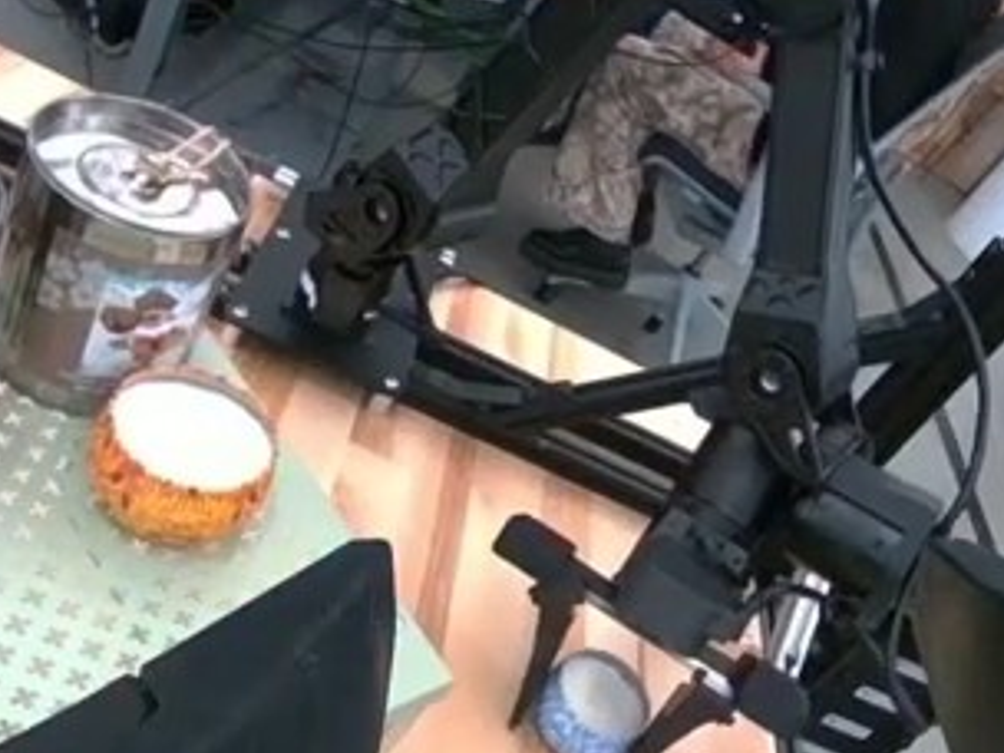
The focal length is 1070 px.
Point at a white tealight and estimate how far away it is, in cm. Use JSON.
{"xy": [196, 437], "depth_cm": 37.8}
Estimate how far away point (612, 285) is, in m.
2.579
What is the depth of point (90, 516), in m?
0.381
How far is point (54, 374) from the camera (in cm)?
39.0
